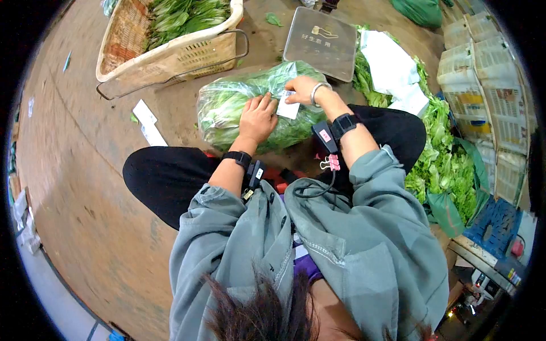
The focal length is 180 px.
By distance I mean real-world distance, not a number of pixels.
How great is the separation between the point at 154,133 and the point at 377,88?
1.048m

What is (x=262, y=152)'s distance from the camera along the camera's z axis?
482 millimetres

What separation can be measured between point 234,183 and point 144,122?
0.615 meters

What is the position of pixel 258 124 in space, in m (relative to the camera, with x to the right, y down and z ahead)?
(-0.042, -0.112, 0.410)

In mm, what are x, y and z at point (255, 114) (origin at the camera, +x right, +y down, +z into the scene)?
(-50, -138, 405)

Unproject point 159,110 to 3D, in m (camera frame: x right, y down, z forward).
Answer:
(-0.508, -0.267, 0.604)

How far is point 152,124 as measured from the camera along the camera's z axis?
610 millimetres

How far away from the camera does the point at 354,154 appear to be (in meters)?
0.314

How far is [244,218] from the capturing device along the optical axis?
0.848 ft

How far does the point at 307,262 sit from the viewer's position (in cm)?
18.9

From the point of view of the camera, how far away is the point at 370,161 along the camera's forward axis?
0.935ft

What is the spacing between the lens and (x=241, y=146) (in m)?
0.384

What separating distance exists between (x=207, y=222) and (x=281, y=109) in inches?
12.69

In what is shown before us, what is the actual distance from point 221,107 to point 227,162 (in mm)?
167

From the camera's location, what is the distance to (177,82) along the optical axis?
0.564 meters

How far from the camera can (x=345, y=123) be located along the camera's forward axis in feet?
1.031

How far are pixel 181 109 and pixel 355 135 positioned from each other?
2.181 ft
